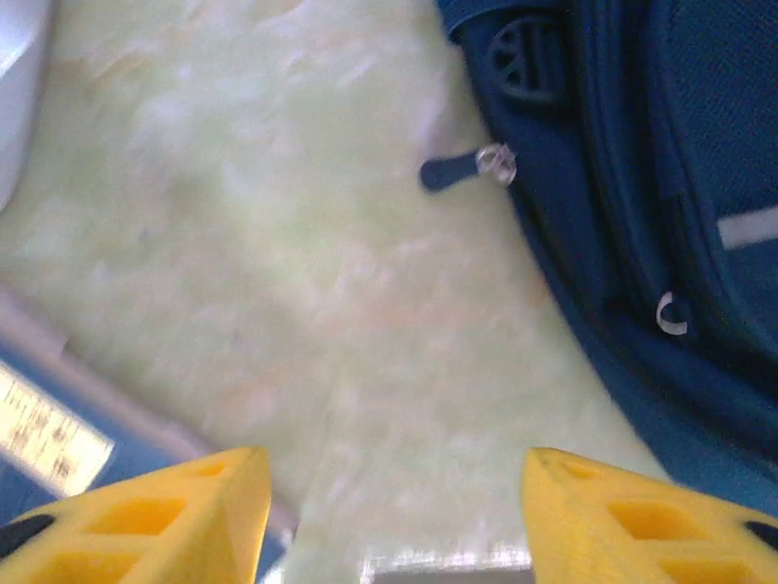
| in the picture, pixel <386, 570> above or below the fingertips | below |
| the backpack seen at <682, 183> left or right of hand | right |
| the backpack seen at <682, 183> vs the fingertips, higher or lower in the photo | higher |
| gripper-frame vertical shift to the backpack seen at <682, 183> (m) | up 0.029 |
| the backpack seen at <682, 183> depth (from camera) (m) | 0.152 |
